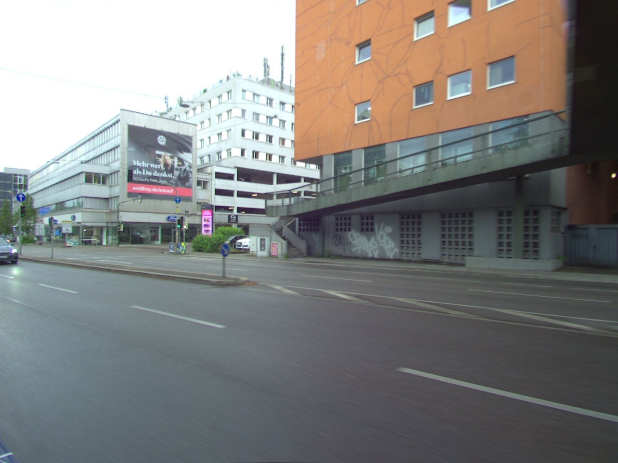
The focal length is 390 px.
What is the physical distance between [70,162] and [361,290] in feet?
263

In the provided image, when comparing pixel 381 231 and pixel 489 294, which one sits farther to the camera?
pixel 381 231

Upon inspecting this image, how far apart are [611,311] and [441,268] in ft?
39.6

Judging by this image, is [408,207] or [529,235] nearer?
[529,235]

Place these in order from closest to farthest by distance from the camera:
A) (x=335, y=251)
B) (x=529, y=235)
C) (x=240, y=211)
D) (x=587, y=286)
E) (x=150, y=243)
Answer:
(x=587, y=286) < (x=529, y=235) < (x=335, y=251) < (x=150, y=243) < (x=240, y=211)

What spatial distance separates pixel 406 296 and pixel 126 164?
52.4 metres

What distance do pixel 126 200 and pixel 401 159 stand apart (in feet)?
145

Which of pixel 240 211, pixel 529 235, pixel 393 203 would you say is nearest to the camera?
pixel 529 235

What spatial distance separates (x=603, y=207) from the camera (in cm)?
2718

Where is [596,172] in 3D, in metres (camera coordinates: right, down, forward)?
(18.08, -3.62, 25.85)

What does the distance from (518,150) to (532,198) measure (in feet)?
12.5

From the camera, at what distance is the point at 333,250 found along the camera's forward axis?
27951 millimetres

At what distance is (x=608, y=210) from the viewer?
2840cm

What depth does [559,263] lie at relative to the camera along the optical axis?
1807 centimetres

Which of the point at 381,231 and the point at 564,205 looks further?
the point at 381,231

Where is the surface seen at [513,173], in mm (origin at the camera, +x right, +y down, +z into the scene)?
(9242, -2551, 18338)

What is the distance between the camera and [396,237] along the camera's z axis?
961 inches

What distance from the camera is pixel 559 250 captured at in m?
20.1

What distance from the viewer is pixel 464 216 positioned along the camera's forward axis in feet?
71.3

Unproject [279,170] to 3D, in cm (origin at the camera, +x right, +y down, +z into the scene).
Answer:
(-566, -1109, 7160)

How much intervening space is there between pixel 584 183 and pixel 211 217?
105 ft

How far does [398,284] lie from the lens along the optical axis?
12.1 metres

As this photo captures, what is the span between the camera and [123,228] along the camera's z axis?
170ft
